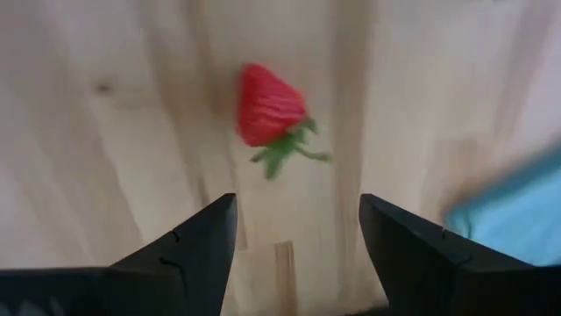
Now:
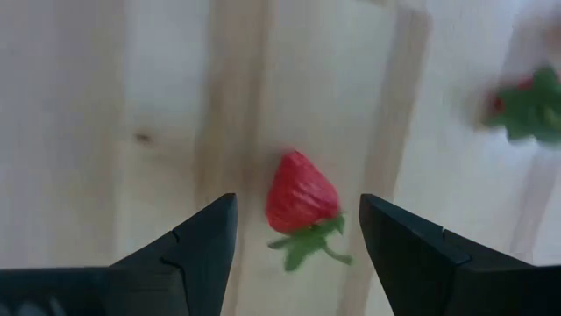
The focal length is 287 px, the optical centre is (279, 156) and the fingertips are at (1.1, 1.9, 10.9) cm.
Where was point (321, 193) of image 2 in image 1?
[285, 104]
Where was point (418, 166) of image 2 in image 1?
[390, 57]
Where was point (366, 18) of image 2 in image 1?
out of view
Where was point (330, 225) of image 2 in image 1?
[300, 128]
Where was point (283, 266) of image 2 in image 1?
[265, 175]
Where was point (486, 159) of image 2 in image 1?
[467, 30]
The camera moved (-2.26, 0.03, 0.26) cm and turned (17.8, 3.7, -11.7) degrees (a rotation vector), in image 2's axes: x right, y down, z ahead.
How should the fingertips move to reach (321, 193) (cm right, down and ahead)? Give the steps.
Same point in image 1: (285, 104)
Lens distortion: small
With the camera's turn undone = (285, 104) rotated by (-17.8, -3.7, 11.7) degrees = (268, 194)
Parallax in x = 268 - 321 = -53 px
Pixels from centre = 268 - 279 = -11 px
Depth = (focal length * move right - pixels from centre * move ahead) / parallax = (287 * (-2.26) - (-11) * 0.26) / (-53) = (-648.62 - (-2.86)) / (-53) = -645.76 / (-53) = 12.2 cm
Right of the camera = (x - centre x) * depth / focal length = (321 - 279) * 12.2 / 287 = 1.8 cm
Down from the camera = (y - centre y) * depth / focal length = (193 - 156) * 12.2 / 287 = 1.6 cm
From the fingertips = (right, down, depth) - fingertips = (1.8, 1.6, 12.2) - (1.1, 1.9, 10.9) = (0.7, -0.3, 1.3) cm
Is that point where the fingertips would close? maybe
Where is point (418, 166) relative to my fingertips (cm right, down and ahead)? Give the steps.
Same point in image 1: (390, 57)
Lens distortion: small
With the camera's turn undone = (390, 57) rotated by (-17.8, -3.7, 11.7) degrees = (373, 171)
Parallax in x = 373 - 418 = -45 px
Pixels from centre = 373 - 279 = 94 px
Depth = (focal length * move right - pixels from centre * move ahead) / parallax = (287 * (-2.26) - 94 * 0.26) / (-45) = (-648.62 - 24.44) / (-45) = -673.06 / (-45) = 15.0 cm
Right of the camera = (x - centre x) * depth / focal length = (418 - 279) * 15.0 / 287 = 7.3 cm
Down from the camera = (y - centre y) * depth / focal length = (166 - 156) * 15.0 / 287 = 0.5 cm
From the fingertips = (right, down, depth) - fingertips = (7.3, 0.5, 15.0) - (1.1, 1.9, 10.9) = (6.2, -1.4, 4.1) cm
Is that point where the fingertips would close? no
